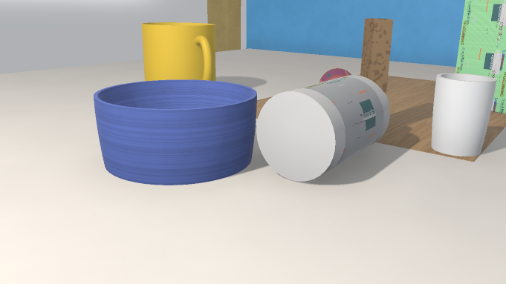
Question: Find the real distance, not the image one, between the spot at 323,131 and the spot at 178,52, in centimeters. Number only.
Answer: 29.5

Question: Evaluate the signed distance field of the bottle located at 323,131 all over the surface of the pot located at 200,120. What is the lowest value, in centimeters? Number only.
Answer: 0.7

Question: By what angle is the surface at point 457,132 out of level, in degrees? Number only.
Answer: 86

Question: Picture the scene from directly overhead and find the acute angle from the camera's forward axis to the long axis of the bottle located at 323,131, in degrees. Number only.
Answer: 36

